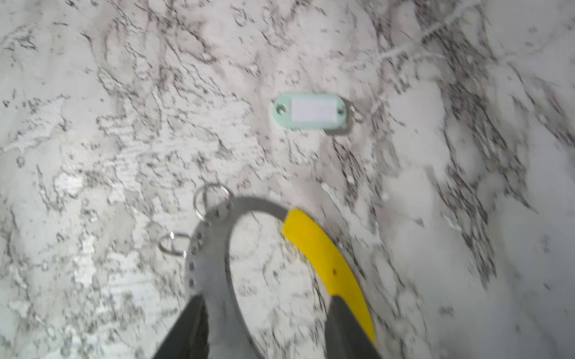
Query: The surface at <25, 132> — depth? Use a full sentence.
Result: Looking through the camera, the surface at <25, 132> is about 0.197 m away.
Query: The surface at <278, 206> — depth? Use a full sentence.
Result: Looking through the camera, the surface at <278, 206> is about 0.209 m away.
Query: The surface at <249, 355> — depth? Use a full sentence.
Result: Looking through the camera, the surface at <249, 355> is about 0.199 m away.
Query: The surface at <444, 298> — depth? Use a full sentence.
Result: Looking through the camera, the surface at <444, 298> is about 0.214 m away.
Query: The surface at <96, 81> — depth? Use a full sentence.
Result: Looking through the camera, the surface at <96, 81> is about 0.205 m away.
